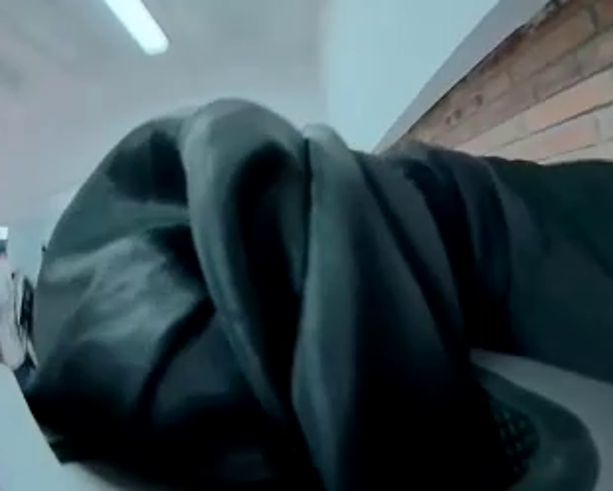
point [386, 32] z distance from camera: 83.0 cm
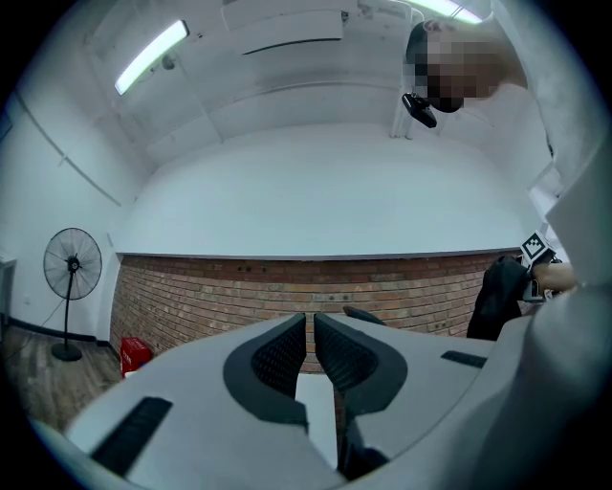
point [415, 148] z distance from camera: 113.0 cm
